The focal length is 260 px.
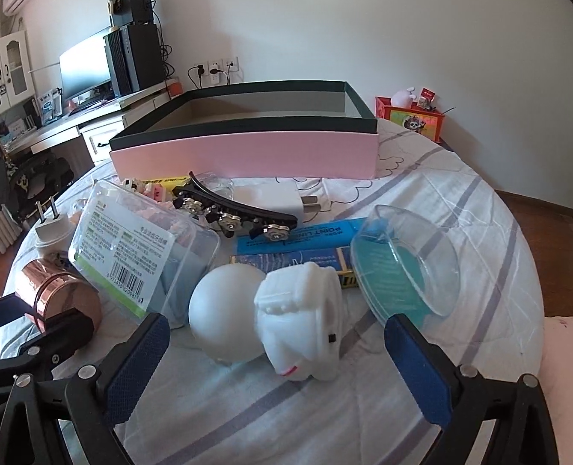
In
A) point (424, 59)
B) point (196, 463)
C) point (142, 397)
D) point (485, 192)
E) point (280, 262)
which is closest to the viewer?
point (196, 463)

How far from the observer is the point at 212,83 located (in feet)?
4.05

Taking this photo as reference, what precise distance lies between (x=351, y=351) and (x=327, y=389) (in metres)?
0.02

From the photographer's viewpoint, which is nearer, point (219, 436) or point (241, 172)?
point (219, 436)

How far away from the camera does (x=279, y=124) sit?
213mm

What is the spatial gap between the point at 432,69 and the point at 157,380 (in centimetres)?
158.6

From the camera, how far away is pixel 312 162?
9.14 inches

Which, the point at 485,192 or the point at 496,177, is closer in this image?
the point at 485,192

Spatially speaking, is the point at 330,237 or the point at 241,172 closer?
the point at 330,237

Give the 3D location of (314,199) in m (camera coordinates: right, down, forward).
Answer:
(0.021, -0.025, 0.201)

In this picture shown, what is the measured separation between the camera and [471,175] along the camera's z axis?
0.24 meters

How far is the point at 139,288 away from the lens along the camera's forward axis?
10.7 cm

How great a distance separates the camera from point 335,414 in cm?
8.9

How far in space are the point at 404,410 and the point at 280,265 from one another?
100 millimetres

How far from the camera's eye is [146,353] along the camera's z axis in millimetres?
81

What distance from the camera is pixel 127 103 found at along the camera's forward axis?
0.87m

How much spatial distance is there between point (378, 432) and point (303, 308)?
0.214 feet

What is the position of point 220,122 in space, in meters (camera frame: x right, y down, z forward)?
(-0.058, -0.098, 0.215)

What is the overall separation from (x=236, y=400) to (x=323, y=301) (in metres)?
0.06

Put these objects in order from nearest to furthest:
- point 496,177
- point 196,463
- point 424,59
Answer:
point 196,463 → point 424,59 → point 496,177

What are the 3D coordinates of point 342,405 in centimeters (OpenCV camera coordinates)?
(2.4, 7.3, 9.3)

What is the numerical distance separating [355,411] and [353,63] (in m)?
1.43

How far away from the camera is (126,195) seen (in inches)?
4.81
